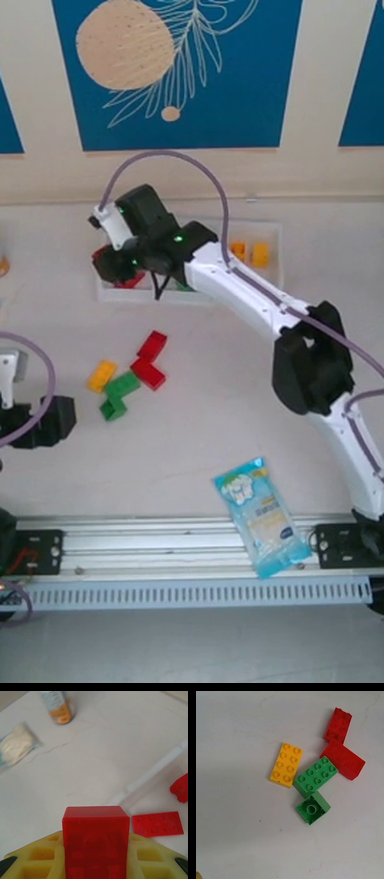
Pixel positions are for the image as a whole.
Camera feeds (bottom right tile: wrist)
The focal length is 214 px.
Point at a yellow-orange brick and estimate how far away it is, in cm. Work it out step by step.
Location: (285, 762)
Edge pixels: (275, 761), (297, 769)
Apparent size = √((297 − 275)² + (769 − 761)²) = 23 px
Physical size ≈ 3.2 cm
Depth = focal length × physical size ÷ apparent size = 214 × 3.2 ÷ 23 = 29.8 cm
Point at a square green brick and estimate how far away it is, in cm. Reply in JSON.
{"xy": [313, 808], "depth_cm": 29.5}
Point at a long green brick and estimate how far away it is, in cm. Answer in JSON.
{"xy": [316, 777], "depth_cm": 30.4}
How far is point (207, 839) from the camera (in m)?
0.261
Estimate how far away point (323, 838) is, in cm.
30.3
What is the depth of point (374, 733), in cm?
38.2
